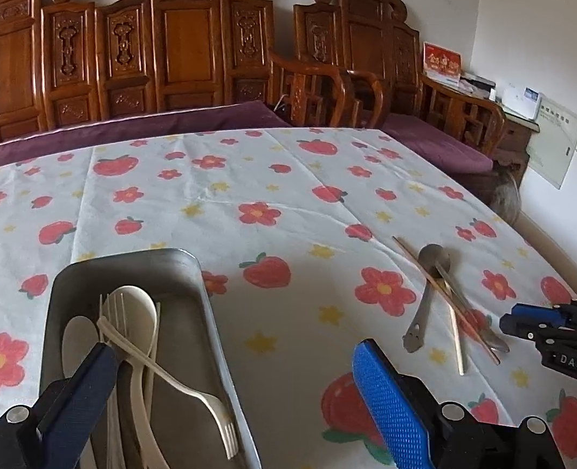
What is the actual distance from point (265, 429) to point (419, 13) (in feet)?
6.362

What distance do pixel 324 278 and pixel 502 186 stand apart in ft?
5.563

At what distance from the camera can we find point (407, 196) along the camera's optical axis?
0.526 m

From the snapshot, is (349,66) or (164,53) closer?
(164,53)

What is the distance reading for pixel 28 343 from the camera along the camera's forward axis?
21.4 centimetres

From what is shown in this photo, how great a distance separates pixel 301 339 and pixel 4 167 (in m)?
0.660

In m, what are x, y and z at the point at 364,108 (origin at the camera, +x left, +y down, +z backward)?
(-0.255, -0.406, -1.008)

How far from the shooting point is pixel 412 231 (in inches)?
17.42

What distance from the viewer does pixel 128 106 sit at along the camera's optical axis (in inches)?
42.89

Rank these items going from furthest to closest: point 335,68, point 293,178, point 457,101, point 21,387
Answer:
point 457,101
point 335,68
point 293,178
point 21,387

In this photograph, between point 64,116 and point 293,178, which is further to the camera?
point 64,116

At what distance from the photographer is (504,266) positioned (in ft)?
1.349

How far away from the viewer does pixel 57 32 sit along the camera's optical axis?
2.800ft

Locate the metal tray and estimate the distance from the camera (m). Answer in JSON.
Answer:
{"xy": [191, 352], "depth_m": 0.246}

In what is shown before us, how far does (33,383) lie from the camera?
18.7 cm

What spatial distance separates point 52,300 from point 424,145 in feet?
3.701

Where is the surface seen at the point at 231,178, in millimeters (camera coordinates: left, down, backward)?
(85, -86, -494)

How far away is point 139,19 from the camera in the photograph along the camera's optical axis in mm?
974
